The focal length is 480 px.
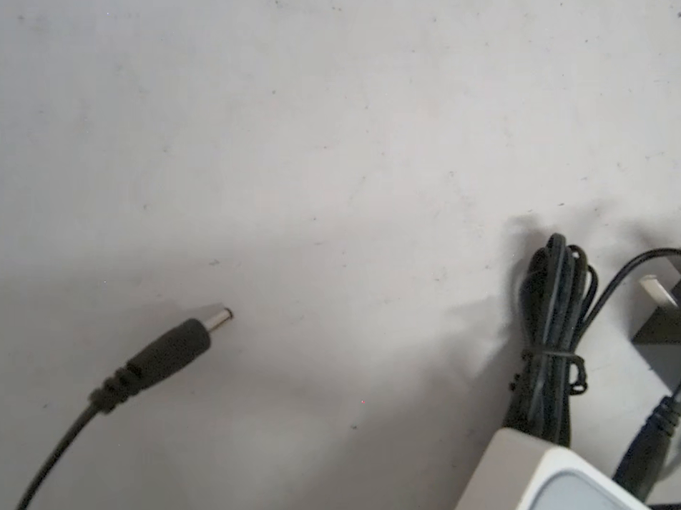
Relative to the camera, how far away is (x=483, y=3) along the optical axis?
0.559 feet

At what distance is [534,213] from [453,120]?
3.8cm

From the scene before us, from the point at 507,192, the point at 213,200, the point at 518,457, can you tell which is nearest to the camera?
the point at 518,457

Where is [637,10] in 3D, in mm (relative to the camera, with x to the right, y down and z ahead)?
(118, -90, 190)

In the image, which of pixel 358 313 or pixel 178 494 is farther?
pixel 358 313

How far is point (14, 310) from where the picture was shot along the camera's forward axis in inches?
4.47

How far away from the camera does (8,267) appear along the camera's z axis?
0.116 m

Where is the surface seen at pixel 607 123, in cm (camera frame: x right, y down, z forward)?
(9.6, -4.4, 17.1)

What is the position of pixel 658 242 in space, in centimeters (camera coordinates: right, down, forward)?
(11.2, -0.4, 16.4)

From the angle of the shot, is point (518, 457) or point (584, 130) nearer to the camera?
point (518, 457)

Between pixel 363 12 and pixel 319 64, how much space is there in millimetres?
25

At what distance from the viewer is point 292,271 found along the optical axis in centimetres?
13.1

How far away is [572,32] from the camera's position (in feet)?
0.583

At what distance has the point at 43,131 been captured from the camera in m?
0.125

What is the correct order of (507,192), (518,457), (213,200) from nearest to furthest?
(518,457), (213,200), (507,192)

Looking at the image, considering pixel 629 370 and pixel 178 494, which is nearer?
pixel 178 494

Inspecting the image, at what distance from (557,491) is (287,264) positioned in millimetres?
82

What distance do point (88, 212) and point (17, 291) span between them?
0.075 feet

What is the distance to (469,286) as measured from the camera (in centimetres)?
14.2

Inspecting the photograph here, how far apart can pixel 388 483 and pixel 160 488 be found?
0.182 ft

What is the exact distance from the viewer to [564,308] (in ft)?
0.445

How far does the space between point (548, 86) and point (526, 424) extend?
10.9cm

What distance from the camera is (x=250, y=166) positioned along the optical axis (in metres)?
0.135
